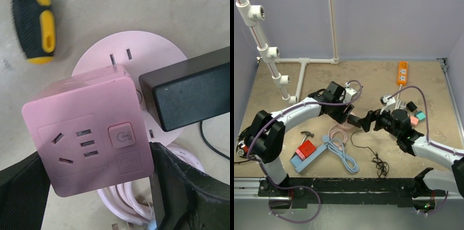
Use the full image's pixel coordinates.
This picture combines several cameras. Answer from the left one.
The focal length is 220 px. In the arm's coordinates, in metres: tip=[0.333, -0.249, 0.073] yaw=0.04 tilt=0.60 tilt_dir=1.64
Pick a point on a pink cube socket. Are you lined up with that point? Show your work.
Pink cube socket: pixel (88, 128)
Spot straight below the gripper: (104, 145)
Gap right in the image ~ -0.006 m
Gap up in the image ~ 0.023 m
Image right, in the arm's axes = (cos(yaw), sin(yaw)) = (cos(0.04), sin(0.04)) = (0.999, 0.040)
Image up, in the arm's axes = (-sin(yaw), cos(yaw)) = (-0.040, 0.999)
Move = gap right * image right + gap up * image up = -0.006 * (0.999, 0.040) + 0.023 * (-0.040, 0.999) = (-0.007, 0.023) m
Target = tip + move = (0.333, -0.249) + (-0.007, 0.023) = (0.326, -0.226) m
Distance to move = sqrt((-0.007)**2 + 0.023**2) = 0.024 m
Lined up (within 0.02 m)? 0.024 >= 0.02, so no
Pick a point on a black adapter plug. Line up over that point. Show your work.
Black adapter plug: pixel (209, 88)
Spot straight below the gripper: (104, 145)
Gap right in the image ~ 0.061 m
Gap up in the image ~ 0.042 m
Image right, in the arm's axes = (cos(yaw), sin(yaw)) = (cos(0.04), sin(0.04)) = (0.999, 0.040)
Image up, in the arm's axes = (-sin(yaw), cos(yaw)) = (-0.040, 0.999)
Move = gap right * image right + gap up * image up = 0.061 * (0.999, 0.040) + 0.042 * (-0.040, 0.999) = (0.059, 0.044) m
Target = tip + move = (0.333, -0.249) + (0.059, 0.044) = (0.392, -0.205) m
Distance to move = sqrt(0.059**2 + 0.044**2) = 0.074 m
Lined up already (within 0.02 m)? 0.074 >= 0.02, so no
